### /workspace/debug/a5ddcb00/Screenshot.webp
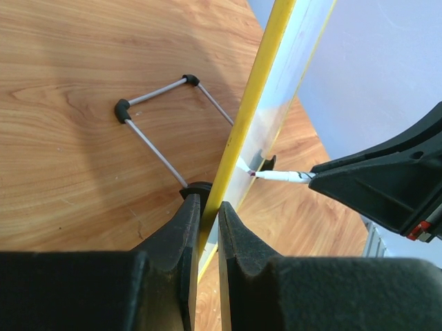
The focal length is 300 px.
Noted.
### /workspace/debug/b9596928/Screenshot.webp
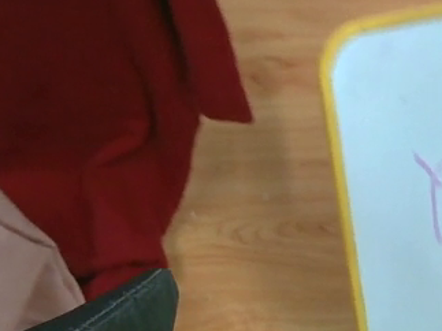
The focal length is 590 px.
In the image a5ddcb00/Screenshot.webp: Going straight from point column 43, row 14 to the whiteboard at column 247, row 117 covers 25cm.
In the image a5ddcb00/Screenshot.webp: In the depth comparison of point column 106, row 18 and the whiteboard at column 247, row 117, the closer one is the whiteboard at column 247, row 117.
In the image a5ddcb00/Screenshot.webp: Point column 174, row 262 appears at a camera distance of 7cm.
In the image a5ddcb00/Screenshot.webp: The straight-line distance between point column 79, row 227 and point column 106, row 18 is 23cm.
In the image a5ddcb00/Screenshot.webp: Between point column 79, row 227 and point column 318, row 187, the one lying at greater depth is point column 318, row 187.
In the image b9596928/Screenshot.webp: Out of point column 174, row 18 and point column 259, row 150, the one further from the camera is point column 259, row 150.
